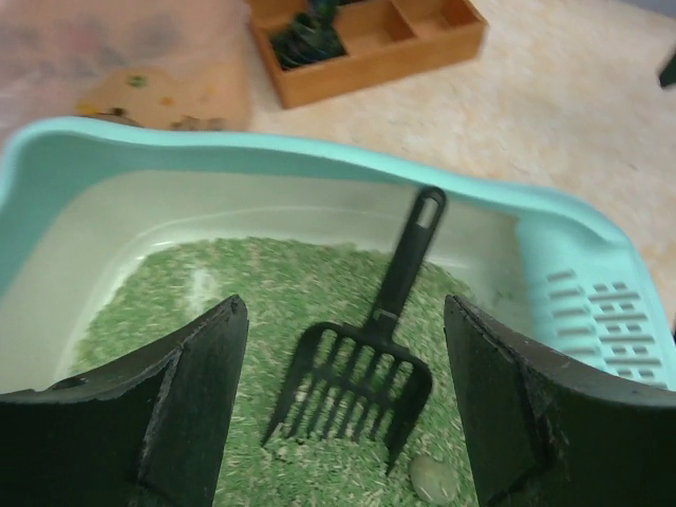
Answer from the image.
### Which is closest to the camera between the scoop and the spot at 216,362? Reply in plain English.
Going with the spot at 216,362.

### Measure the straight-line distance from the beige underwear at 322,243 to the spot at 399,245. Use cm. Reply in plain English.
I can't tell, because I don't see any beige underwear.

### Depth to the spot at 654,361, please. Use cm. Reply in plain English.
About 24.8 cm from the camera.

